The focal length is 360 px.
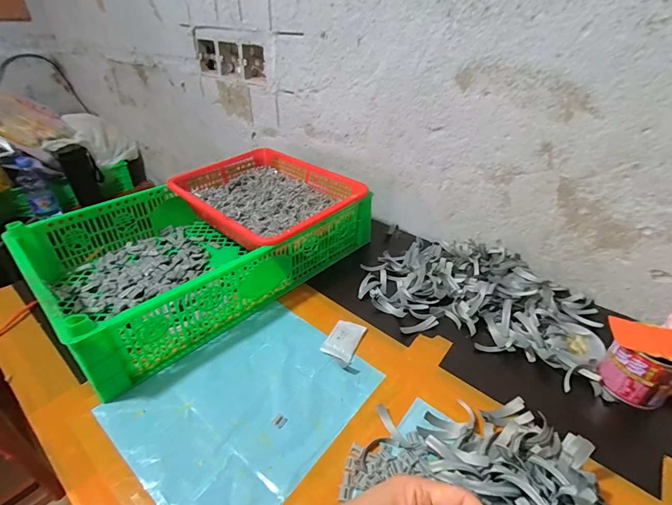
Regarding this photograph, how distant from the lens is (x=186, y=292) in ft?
1.371

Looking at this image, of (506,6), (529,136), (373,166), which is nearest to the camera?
(506,6)

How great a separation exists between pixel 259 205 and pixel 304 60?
0.300m

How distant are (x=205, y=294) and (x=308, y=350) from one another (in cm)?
14.6

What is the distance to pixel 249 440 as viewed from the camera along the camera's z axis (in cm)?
36.2

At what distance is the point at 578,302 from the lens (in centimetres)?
54.1

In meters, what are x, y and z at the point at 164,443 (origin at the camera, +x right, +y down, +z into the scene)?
(-0.171, 0.190, 0.361)

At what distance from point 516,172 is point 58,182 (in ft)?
4.210

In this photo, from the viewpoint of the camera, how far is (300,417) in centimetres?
38.4

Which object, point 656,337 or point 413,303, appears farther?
point 413,303

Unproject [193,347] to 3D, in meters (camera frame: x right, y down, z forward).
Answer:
(-0.184, 0.123, 0.465)

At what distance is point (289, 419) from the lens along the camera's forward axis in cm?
38.2

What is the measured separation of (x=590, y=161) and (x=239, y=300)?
19.79 inches

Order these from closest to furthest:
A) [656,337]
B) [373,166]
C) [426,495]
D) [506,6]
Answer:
1. [426,495]
2. [656,337]
3. [506,6]
4. [373,166]

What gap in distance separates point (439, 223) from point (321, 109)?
1.086ft

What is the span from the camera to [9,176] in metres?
1.037

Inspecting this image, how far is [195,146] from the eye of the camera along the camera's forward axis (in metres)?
1.077

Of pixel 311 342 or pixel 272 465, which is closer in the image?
pixel 272 465

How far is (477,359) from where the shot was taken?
1.542ft

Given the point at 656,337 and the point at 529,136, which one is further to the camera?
the point at 529,136

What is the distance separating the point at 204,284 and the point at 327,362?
0.177 metres

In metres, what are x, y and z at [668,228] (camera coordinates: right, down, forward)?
(0.417, -0.030, 0.453)

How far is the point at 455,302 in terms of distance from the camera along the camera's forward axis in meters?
0.524
